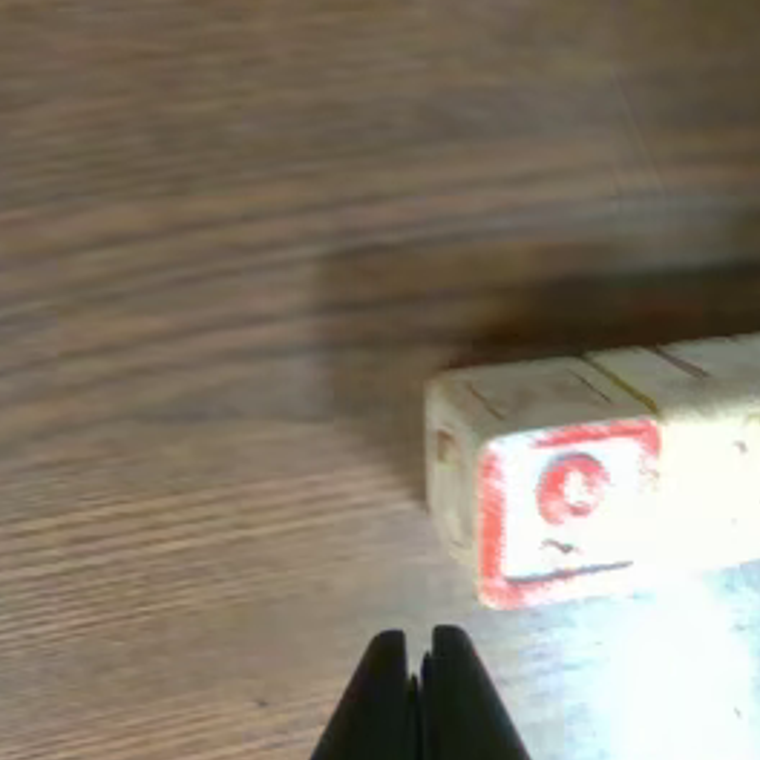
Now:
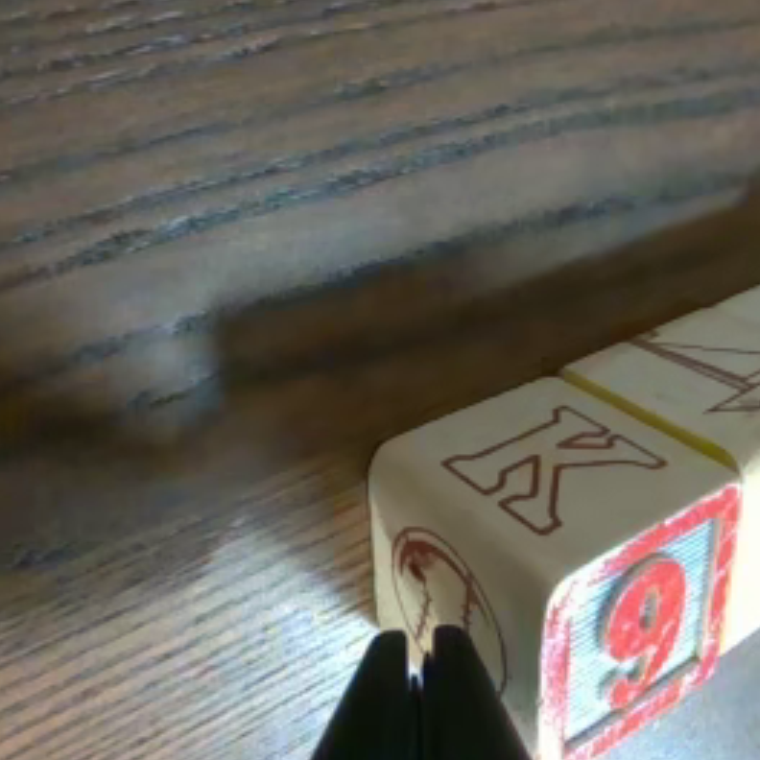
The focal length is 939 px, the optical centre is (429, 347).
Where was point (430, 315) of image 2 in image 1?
[500, 290]
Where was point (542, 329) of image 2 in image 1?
[589, 318]
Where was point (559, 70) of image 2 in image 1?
[604, 142]
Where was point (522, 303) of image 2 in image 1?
[572, 296]
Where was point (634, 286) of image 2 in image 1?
[670, 303]
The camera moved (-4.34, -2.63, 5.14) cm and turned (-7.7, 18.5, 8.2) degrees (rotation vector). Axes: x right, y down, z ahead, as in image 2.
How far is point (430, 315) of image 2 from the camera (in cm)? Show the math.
Match in image 1: (500, 290)
Lens distortion: small
Corrected for the turn = (500, 290) rotated by (7.7, -18.5, -8.2) degrees = (172, 170)
Disparity in x = 172 - 430 = -258 px
Pixels from centre = 172 - 429 = -257 px
Depth = (focal length × move right - pixels from centre × move ahead) / disparity = (939 × (-4.34) - (-257) × 5.14) / (-258) = (-4075.26 - (-1320.98)) / (-258) = -2754.28 / (-258) = 10.7 cm
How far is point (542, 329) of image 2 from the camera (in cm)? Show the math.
Match in image 1: (589, 318)
Lens distortion: small
Corrected for the turn = (589, 318) rotated by (7.7, -18.5, -8.2) degrees = (269, 189)
Disparity in x = 269 - 542 = -273 px
Pixels from centre = 269 - 429 = -160 px
Depth = (focal length × move right - pixels from centre × move ahead) / disparity = (939 × (-4.34) - (-160) × 5.14) / (-273) = (-4075.26 - (-822.4)) / (-273) = -3252.86 / (-273) = 11.9 cm
